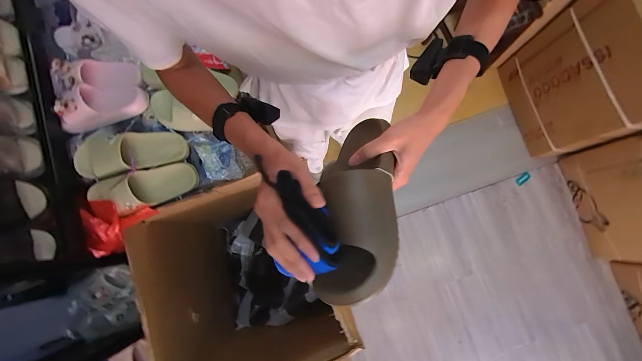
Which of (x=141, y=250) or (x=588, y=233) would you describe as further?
(x=588, y=233)

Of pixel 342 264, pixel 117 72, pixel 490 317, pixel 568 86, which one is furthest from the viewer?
pixel 490 317

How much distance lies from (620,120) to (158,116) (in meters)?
1.733

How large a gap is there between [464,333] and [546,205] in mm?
876

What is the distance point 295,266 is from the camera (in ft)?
0.984

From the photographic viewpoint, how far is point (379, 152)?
35.5 cm

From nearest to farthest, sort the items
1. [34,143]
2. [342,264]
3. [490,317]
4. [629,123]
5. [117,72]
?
[342,264]
[34,143]
[117,72]
[629,123]
[490,317]

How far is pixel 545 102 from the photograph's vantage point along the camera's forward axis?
4.725 feet

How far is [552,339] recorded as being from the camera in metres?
1.478

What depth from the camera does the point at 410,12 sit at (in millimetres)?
316

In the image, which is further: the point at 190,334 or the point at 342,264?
the point at 190,334

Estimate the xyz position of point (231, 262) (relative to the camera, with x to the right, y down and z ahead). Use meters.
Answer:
(-0.439, 0.400, 1.335)

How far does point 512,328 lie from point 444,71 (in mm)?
1691

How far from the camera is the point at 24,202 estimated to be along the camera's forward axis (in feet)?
1.829

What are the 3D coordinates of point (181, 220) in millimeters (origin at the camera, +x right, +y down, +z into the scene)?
(-513, 149, 1003)

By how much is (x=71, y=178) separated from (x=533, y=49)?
2.056 metres

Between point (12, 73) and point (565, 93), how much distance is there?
6.719ft

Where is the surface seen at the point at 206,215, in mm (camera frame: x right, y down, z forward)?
(-477, 148, 1139)

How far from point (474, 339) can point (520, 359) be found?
298mm

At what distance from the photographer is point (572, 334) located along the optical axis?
1475 mm

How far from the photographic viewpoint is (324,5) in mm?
280

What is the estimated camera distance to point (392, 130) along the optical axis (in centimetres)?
34.9

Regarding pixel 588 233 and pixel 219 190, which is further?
pixel 588 233
